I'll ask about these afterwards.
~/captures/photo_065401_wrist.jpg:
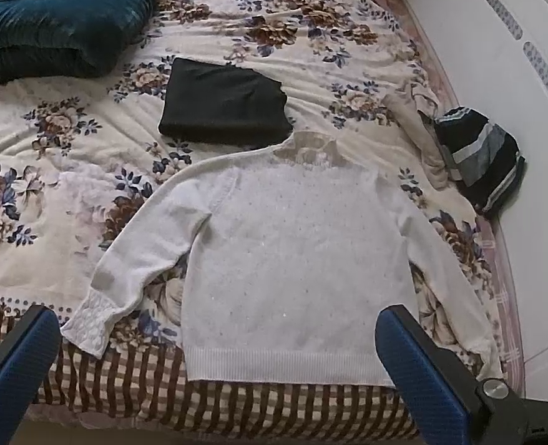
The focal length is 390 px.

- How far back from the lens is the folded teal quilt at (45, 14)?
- Roughly 76.5 centimeters.
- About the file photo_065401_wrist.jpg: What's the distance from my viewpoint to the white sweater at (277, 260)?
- Roughly 77.3 centimeters.
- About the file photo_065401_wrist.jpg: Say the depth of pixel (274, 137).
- Roughly 90.1 centimeters.
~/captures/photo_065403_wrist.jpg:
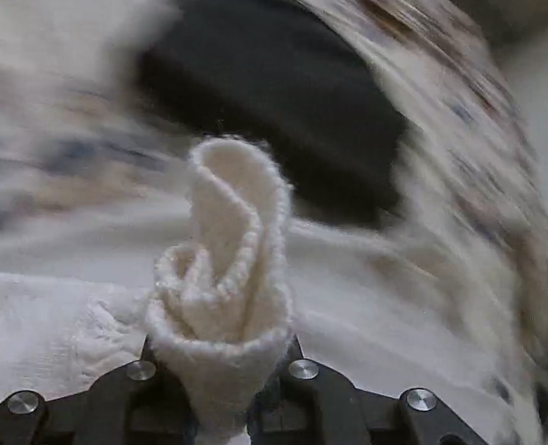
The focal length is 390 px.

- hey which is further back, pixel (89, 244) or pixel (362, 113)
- Pixel (362, 113).
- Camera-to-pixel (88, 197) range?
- Roughly 26.7 centimeters.
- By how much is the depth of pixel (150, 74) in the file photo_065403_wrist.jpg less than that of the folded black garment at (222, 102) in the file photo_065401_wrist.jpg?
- 58.2 centimeters.
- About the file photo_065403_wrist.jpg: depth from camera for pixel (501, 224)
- Roughly 58.9 centimeters.
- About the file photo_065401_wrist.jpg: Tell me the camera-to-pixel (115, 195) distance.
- Roughly 77.6 centimeters.
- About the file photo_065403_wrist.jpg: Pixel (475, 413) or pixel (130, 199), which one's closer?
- Pixel (130, 199).
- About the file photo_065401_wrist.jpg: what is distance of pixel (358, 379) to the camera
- Roughly 68.2 centimeters.
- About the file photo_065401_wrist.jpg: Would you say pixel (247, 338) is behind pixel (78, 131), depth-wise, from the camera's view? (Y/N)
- N.
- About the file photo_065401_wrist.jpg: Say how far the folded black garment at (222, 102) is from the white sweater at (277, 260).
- Roughly 40.1 centimeters.
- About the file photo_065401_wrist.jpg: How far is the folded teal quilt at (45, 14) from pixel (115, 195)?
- Roughly 55.1 centimeters.
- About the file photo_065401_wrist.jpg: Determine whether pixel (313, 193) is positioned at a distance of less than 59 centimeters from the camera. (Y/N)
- N.
